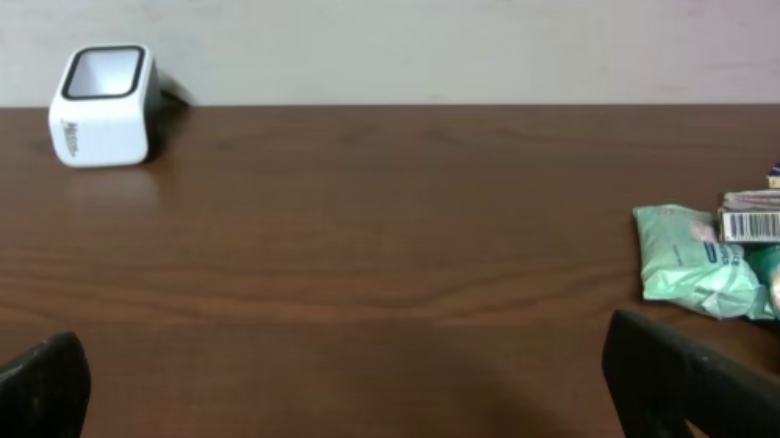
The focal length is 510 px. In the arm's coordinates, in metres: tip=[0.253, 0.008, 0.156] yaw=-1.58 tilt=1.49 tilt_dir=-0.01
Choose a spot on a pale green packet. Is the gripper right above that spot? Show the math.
Pale green packet: at (697, 274)
Going straight down, the gripper lands: below the image
Offset right in the image ~ 0.225 m
Offset up in the image ~ 0.182 m
Image right, in the arm's axes = (cos(yaw), sin(yaw)) = (cos(-1.58), sin(-1.58)) = (-0.009, -1.000)
Image up, in the arm's axes = (-sin(yaw), cos(yaw)) = (1.000, -0.009)
Move = offset right * image right + offset up * image up = 0.225 * (-0.009, -1.000) + 0.182 * (1.000, -0.009) = (0.180, -0.227) m
Target = tip + move = (0.253, 0.008) + (0.180, -0.227) = (0.433, -0.219) m
Distance to move = sqrt(0.180**2 + (-0.227)**2) = 0.290 m
Lined up (within 0.02 m)? 0.290 >= 0.02, so no
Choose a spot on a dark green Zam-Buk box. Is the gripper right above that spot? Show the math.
Dark green Zam-Buk box: at (766, 216)
Going straight down, the gripper lands: below the image
Offset right in the image ~ 0.277 m
Offset up in the image ~ 0.209 m
Image right, in the arm's axes = (cos(yaw), sin(yaw)) = (cos(-1.58), sin(-1.58)) = (-0.009, -1.000)
Image up, in the arm's axes = (-sin(yaw), cos(yaw)) = (1.000, -0.009)
Move = offset right * image right + offset up * image up = 0.277 * (-0.009, -1.000) + 0.209 * (1.000, -0.009) = (0.207, -0.279) m
Target = tip + move = (0.253, 0.008) + (0.207, -0.279) = (0.460, -0.271) m
Distance to move = sqrt(0.207**2 + (-0.279)**2) = 0.347 m
Lined up (within 0.02 m)? 0.347 >= 0.02, so no
